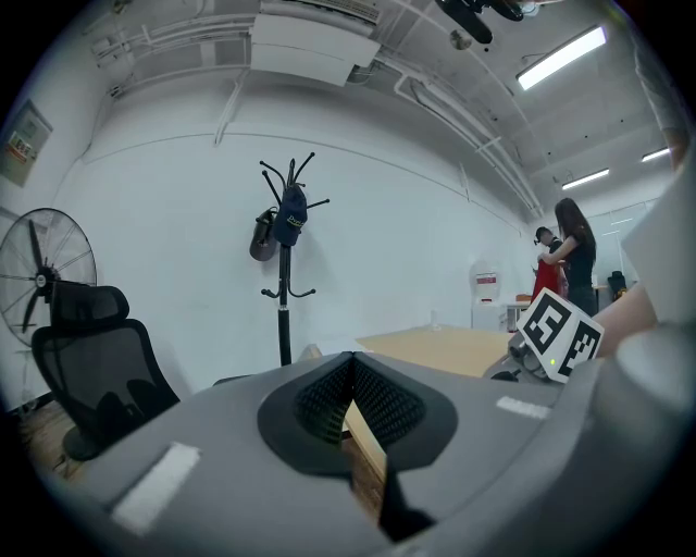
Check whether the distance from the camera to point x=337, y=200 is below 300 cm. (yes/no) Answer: yes
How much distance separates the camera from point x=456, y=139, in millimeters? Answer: 1887 mm
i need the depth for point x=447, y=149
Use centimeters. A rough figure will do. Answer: 170 cm
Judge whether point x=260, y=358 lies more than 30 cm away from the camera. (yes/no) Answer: yes
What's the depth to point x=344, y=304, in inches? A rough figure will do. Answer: 38 in
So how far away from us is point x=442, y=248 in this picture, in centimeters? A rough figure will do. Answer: 135 cm
